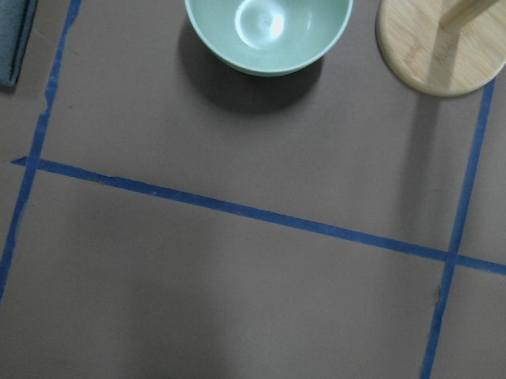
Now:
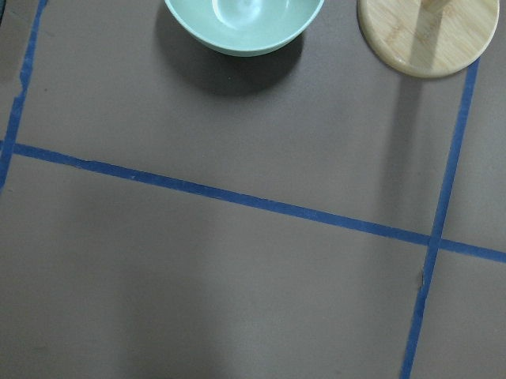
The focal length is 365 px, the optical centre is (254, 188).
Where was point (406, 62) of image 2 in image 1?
[424, 81]
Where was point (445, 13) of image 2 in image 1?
[462, 34]
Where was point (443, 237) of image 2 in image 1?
[460, 253]
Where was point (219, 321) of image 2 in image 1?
[238, 336]
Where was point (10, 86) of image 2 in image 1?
[36, 103]
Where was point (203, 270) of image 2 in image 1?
[223, 285]
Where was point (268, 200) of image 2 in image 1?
[287, 216]
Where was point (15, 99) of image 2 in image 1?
[40, 116]
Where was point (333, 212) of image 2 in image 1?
[351, 229]
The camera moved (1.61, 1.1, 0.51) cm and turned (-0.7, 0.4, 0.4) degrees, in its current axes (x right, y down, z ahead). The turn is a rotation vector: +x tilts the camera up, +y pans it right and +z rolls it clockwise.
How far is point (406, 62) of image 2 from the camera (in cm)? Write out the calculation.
Match in image 1: (424, 81)
Lens distortion: small
Without the rotation = (424, 81) rotated by (0.7, -0.4, -0.4) degrees = (421, 75)
Shift in x = 421 − 406 = 15 px
Pixels from centre = 421 − 254 = 167 px
Depth = (focal length × move right − pixels from centre × move ahead) / shift = (365 × 1.61 − 167 × 0.51) / 15 = (587.65 − 85.17) / 15 = 502.48 / 15 = 33.5 cm
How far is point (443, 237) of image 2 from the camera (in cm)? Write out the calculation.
Match in image 1: (460, 253)
Lens distortion: small
Without the rotation = (460, 253) rotated by (0.7, -0.4, -0.4) degrees = (457, 247)
Shift in x = 457 − 443 = 14 px
Pixels from centre = 457 − 254 = 203 px
Depth = (focal length × move right − pixels from centre × move ahead) / shift = (365 × 1.61 − 203 × 0.51) / 14 = (587.65 − 103.53) / 14 = 484.12 / 14 = 34.6 cm
